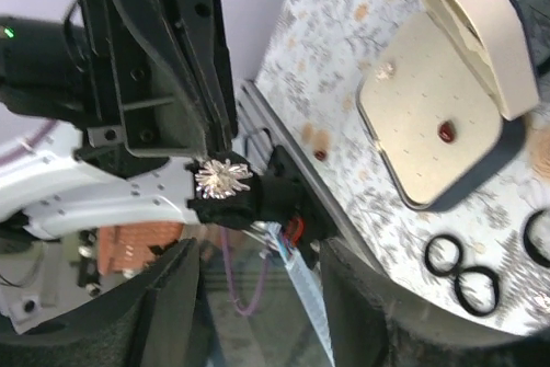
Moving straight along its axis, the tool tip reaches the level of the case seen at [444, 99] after 0.190 m.
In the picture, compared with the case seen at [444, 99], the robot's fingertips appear lower.
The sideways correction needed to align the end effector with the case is 0.144 m right.
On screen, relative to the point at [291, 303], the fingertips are higher.
